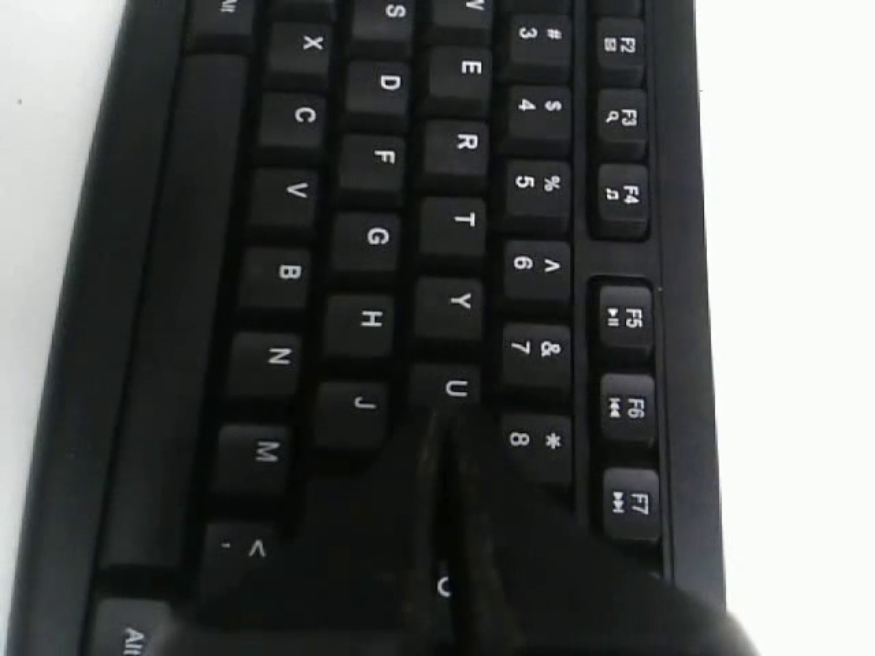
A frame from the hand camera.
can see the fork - False.
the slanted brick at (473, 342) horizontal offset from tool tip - No slanted brick in this image.
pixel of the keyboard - (369, 164)
